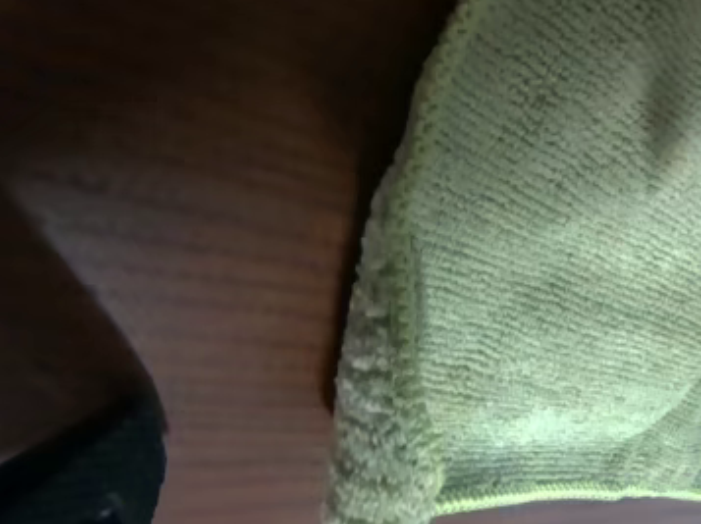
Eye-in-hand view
### How far above or below the gripper's pointing line is the cloth at (682,214) in the wrist camera image?
up by 0.6 centimetres

### Is the cloth at (682,214) right of the gripper or left of it?
(A) right
(B) left
A

### How far must you still advance to be level with the cloth at (682,214)?
(A) 5.8 centimetres
(B) 4.0 centimetres
A

